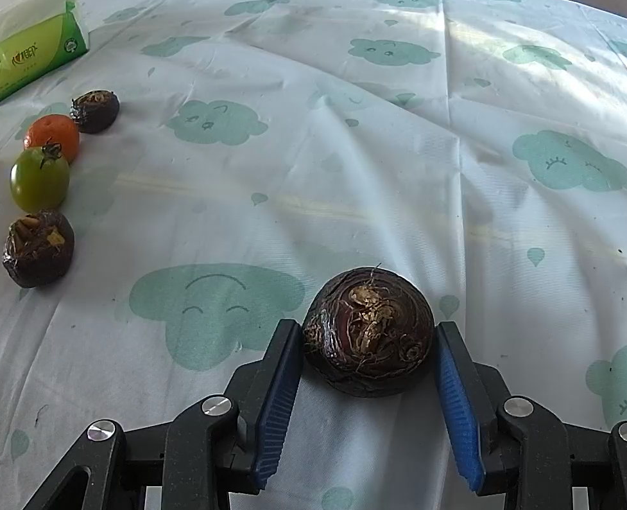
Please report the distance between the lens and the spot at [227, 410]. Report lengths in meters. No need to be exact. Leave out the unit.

0.08

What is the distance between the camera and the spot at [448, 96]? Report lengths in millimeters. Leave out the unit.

209

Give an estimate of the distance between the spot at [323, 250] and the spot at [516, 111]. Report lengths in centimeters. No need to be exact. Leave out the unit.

15

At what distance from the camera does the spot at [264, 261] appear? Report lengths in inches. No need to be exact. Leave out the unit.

6

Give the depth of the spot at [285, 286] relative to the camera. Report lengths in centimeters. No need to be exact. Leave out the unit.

15

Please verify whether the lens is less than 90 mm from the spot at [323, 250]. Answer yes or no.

No.

